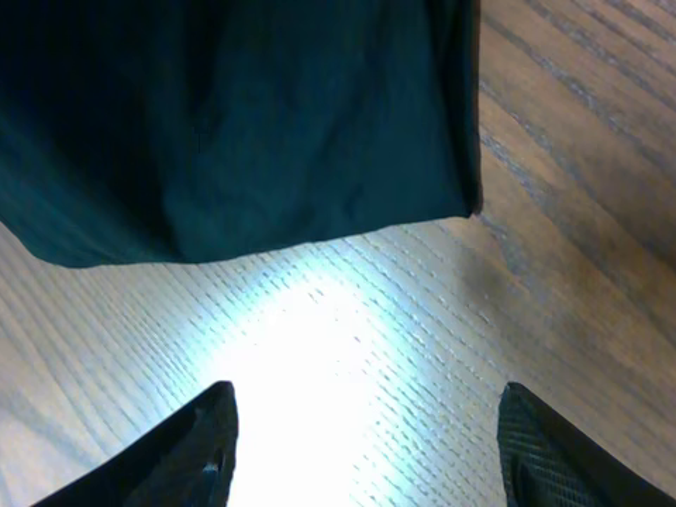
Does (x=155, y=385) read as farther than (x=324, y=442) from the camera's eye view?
Yes

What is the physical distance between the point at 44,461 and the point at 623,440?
25.4 centimetres

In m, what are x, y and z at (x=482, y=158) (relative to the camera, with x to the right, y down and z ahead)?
(0.048, -0.032, 0.148)

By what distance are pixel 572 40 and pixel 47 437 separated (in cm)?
28.1

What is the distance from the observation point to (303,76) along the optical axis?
6.49 inches

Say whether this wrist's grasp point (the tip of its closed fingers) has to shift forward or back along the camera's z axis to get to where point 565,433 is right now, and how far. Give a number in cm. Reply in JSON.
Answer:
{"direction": "back", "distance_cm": 2.4}

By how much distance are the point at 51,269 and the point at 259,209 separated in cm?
12.0

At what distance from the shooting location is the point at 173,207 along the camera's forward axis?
0.633 ft

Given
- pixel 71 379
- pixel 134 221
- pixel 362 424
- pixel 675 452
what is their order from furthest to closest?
pixel 71 379 > pixel 134 221 > pixel 362 424 > pixel 675 452

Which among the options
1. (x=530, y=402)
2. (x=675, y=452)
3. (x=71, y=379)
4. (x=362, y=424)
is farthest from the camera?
(x=71, y=379)

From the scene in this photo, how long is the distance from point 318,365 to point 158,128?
116 mm

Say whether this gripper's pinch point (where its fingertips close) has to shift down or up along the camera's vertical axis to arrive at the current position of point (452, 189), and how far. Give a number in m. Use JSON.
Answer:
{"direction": "up", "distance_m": 0.056}

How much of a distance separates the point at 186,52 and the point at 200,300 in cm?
9.9

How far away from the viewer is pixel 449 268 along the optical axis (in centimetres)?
15.4

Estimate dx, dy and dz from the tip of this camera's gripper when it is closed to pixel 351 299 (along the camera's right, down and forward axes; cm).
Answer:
(-0.1, -1.8, 7.3)

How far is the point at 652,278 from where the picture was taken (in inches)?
5.14

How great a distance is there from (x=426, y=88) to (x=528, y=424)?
0.111 metres

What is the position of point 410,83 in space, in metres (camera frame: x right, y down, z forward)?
(0.024, -0.057, 0.151)

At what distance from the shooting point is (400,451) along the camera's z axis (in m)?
0.162

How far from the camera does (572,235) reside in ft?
0.455

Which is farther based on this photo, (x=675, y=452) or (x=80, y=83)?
(x=80, y=83)

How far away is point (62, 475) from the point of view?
227 mm

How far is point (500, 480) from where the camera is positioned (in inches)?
5.89

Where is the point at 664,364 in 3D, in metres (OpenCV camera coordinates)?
(0.098, 0.033, 0.130)

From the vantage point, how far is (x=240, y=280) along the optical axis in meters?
0.186

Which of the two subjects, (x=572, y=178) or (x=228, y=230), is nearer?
(x=572, y=178)

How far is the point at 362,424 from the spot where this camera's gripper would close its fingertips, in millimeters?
78
